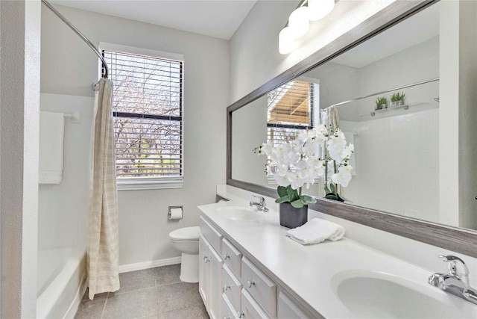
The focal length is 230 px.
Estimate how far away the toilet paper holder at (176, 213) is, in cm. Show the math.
Opposite edges: (167, 213), (183, 213)
True size ≈ 17.2 cm
Size in pixels = 183 − 167 = 16 px
Depth = focal length × true size ÷ size in pixels = 230 × 17.2 ÷ 16 = 247.2 cm
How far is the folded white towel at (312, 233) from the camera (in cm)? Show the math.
Opposite edges: (286, 235), (343, 227)
True size ≈ 28.3 cm
Size in pixels = √((343 − 286)² + (235 − 227)²) = 58 px
Depth = focal length × true size ÷ size in pixels = 230 × 28.3 ÷ 58 = 112.2 cm
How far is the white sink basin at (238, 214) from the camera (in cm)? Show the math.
Opposite edges: (218, 213), (257, 213)
True size ≈ 32.2 cm
Size in pixels = 257 − 218 = 39 px
Depth = focal length × true size ÷ size in pixels = 230 × 32.2 ÷ 39 = 189.9 cm
